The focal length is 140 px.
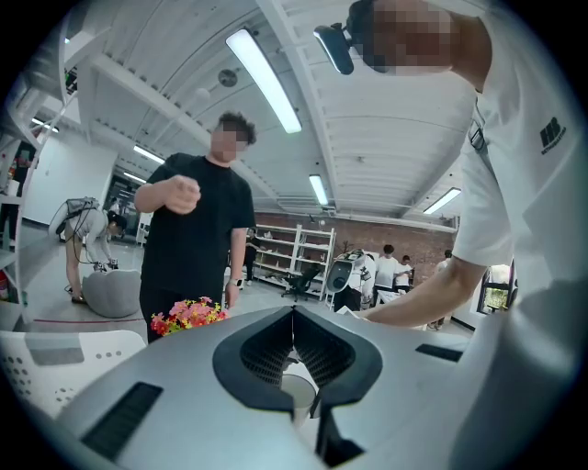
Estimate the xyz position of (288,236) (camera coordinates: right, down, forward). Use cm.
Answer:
(-13.9, -4.6, 478.3)

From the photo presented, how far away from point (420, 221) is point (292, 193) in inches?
165.07

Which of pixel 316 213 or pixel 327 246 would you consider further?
pixel 316 213

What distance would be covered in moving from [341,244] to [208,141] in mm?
4348

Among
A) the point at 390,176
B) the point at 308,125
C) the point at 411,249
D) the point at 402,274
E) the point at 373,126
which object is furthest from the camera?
the point at 411,249

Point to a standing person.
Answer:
(197, 238)

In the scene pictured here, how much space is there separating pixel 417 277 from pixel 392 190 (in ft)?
8.965

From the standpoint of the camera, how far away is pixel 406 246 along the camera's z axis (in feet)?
11.771

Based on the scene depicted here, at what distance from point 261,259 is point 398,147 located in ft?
15.115

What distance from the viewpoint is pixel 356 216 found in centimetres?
407.2

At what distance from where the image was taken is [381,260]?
3131 mm

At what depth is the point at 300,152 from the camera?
7.793 feet

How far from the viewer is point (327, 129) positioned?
1705 millimetres

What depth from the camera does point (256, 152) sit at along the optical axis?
100.22 inches

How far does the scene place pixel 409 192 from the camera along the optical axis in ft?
8.660

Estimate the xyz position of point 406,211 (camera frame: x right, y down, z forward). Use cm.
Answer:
(310.9, -71.9, 315.7)

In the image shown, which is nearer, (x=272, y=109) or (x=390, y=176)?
(x=272, y=109)

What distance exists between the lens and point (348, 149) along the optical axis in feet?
6.594
